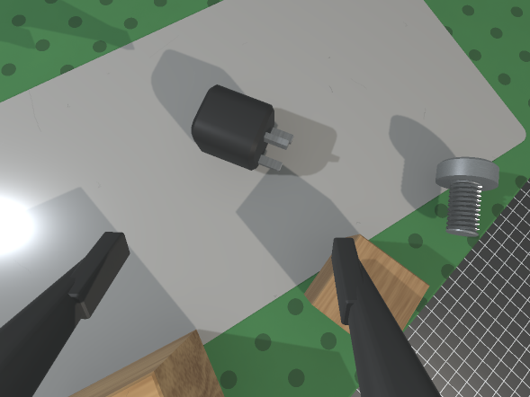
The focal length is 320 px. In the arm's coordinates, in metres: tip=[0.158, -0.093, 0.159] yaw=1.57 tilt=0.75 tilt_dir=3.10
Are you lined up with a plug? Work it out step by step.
Plug: pixel (238, 128)
Going straight down, the gripper lands at: (253, 250)
Offset right in the picture ≈ -0.010 m
Offset up in the picture ≈ 0.072 m
Picture right, in the arm's axes = (cos(yaw), sin(yaw)) = (cos(1.57), sin(1.57)) = (0.001, 1.000)
Picture up, in the arm's axes = (-sin(yaw), cos(yaw)) = (-1.000, 0.001)
Move = offset right · picture right + offset up · picture up = -0.010 · (0.001, 1.000) + 0.072 · (-1.000, 0.001) = (-0.072, -0.010) m
Target = tip + move = (0.158, -0.093) + (-0.072, -0.010) = (0.086, -0.103) m
Length of the move = √((-0.072)² + (-0.010)²) = 0.073 m
Lined up (within 0.02 m)? 0.073 ≥ 0.02, so no
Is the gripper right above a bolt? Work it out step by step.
Bolt: pixel (465, 190)
Going straight down, the gripper lands at: (253, 250)
Offset right in the picture ≈ 0.140 m
Offset up in the picture ≈ 0.041 m
Picture right, in the arm's axes = (cos(yaw), sin(yaw)) = (cos(1.57), sin(1.57)) = (0.001, 1.000)
Picture up, in the arm's axes = (-sin(yaw), cos(yaw)) = (-1.000, 0.001)
Move = offset right · picture right + offset up · picture up = 0.140 · (0.001, 1.000) + 0.041 · (-1.000, 0.001) = (-0.041, 0.140) m
Target = tip + move = (0.158, -0.093) + (-0.041, 0.140) = (0.117, 0.047) m
Length of the move = √((-0.041)² + 0.140²) = 0.146 m
Lined up (within 0.02 m)? 0.146 ≥ 0.02, so no
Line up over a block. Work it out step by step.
Block: pixel (383, 275)
Going straight down, the gripper lands at: (253, 250)
Offset right in the picture ≈ 0.075 m
Offset up in the picture ≈ -0.013 m
Picture right, in the arm's axes = (cos(yaw), sin(yaw)) = (cos(1.57), sin(1.57)) = (0.001, 1.000)
Picture up, in the arm's axes = (-sin(yaw), cos(yaw)) = (-1.000, 0.001)
Move = offset right · picture right + offset up · picture up = 0.075 · (0.001, 1.000) + (-0.013) · (-1.000, 0.001) = (0.013, 0.075) m
Target = tip + move = (0.158, -0.093) + (0.013, 0.075) = (0.171, -0.018) m
Length of the move = √(0.013² + 0.075²) = 0.076 m
Lined up to begin with (within 0.02 m)? 0.076 ≥ 0.02, so no
